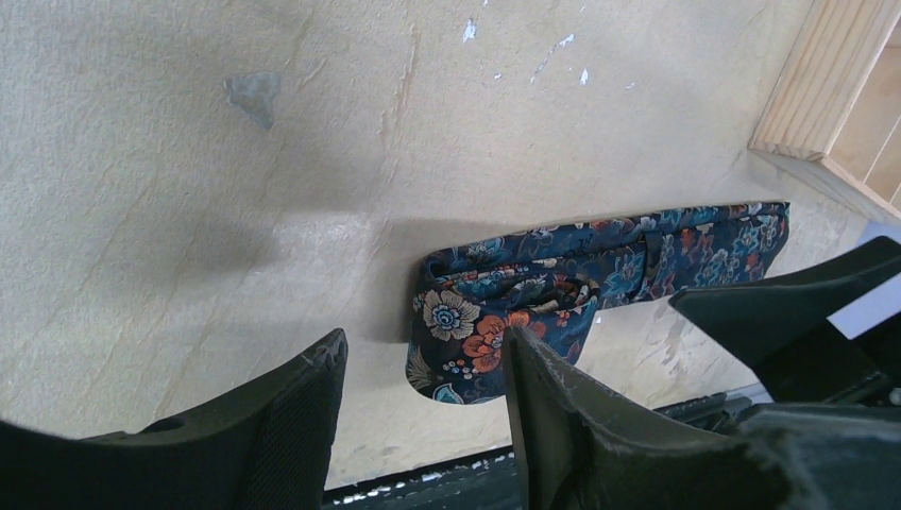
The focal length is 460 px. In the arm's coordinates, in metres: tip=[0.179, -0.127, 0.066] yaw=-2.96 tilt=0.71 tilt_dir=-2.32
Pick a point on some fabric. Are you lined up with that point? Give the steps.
Fabric: at (533, 278)
Going straight down, the gripper lands at: (360, 270)
Error right in the picture: about 0.077 m
Error up in the picture: about -0.015 m
Picture right, in the arm's axes = (cos(yaw), sin(yaw)) = (cos(-2.96), sin(-2.96)) = (-0.984, -0.181)
Picture up, in the arm's axes = (-sin(yaw), cos(yaw)) = (0.181, -0.984)
Move = error right * picture right + error up * picture up = 0.077 * (-0.984, -0.181) + (-0.015) * (0.181, -0.984) = (-0.078, 0.001) m
New position = tip + move = (0.179, -0.127) + (-0.078, 0.001) = (0.101, -0.126) m
Length of the move = sqrt((-0.078)^2 + 0.001^2) = 0.078 m
Lined up (within 0.02 m)? 0.078 >= 0.02, so no
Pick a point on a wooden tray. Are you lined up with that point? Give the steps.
Wooden tray: at (827, 133)
Going straight down, the gripper lands at: (360, 270)
Error right in the picture: about 0.313 m
Error up in the picture: about 0.036 m
Picture right, in the arm's axes = (cos(yaw), sin(yaw)) = (cos(-2.96), sin(-2.96)) = (-0.984, -0.181)
Picture up, in the arm's axes = (-sin(yaw), cos(yaw)) = (0.181, -0.984)
Move = error right * picture right + error up * picture up = 0.313 * (-0.984, -0.181) + 0.036 * (0.181, -0.984) = (-0.301, -0.092) m
New position = tip + move = (0.179, -0.127) + (-0.301, -0.092) = (-0.122, -0.219) m
Length of the move = sqrt((-0.301)^2 + (-0.092)^2) = 0.315 m
Lined up (within 0.02 m)? 0.315 >= 0.02, so no
